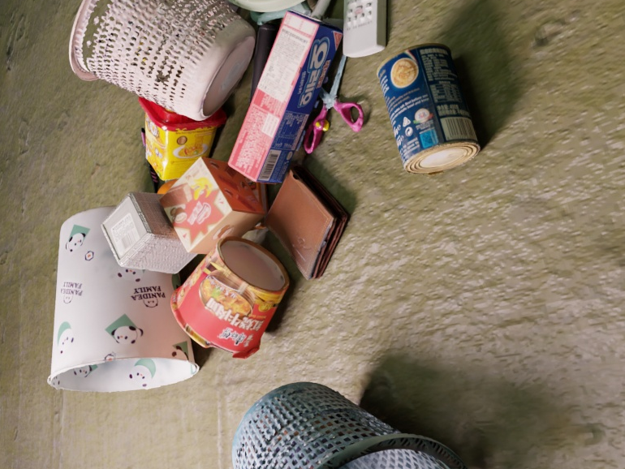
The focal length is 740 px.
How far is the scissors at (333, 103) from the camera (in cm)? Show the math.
Edges: (347, 56), (307, 154)
Physical size parallel to the image plane: about 12.9 cm
Size in pixels = sqrt((347 - 307)^2 + (154 - 56)^2) = 106 px
Depth = focal length * physical size / size in pixels = 740 * 12.9 / 106 = 90.1 cm
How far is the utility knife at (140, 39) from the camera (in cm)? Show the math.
Edges: (138, 18), (144, 68)
Physical size parallel to the image plane: about 8.2 cm
Size in pixels = sqrt((144 - 138)^2 + (68 - 18)^2) = 50 px
Depth = focal length * physical size / size in pixels = 740 * 8.2 / 50 = 121.4 cm
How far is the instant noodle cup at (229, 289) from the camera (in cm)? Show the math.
Edges: (254, 242), (204, 346)
Physical size parallel to the image plane: about 15.3 cm
Size in pixels = sqrt((254 - 204)^2 + (346 - 242)^2) = 115 px
Depth = focal length * physical size / size in pixels = 740 * 15.3 / 115 = 98.5 cm
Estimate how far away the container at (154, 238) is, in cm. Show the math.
Edges: (128, 194), (175, 273)
Physical size parallel to the image plane: about 13.0 cm
Size in pixels = sqrt((175 - 128)^2 + (273 - 194)^2) = 92 px
Depth = focal length * physical size / size in pixels = 740 * 13.0 / 92 = 104.6 cm
